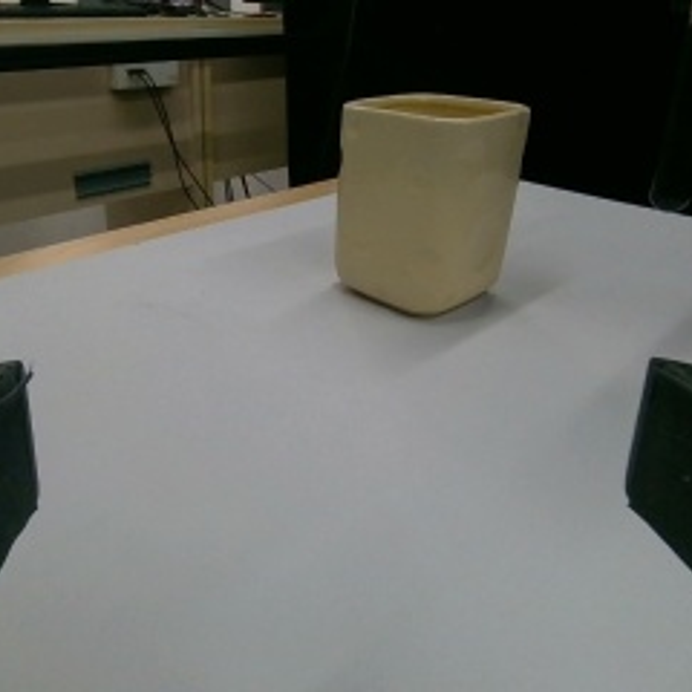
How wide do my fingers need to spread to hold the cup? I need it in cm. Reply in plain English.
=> The cup has a width of 9.6 centimetres.
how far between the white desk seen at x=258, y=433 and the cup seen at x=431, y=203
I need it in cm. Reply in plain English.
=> The distance separating the white desk and the cup is roughly 15.0 centimetres.
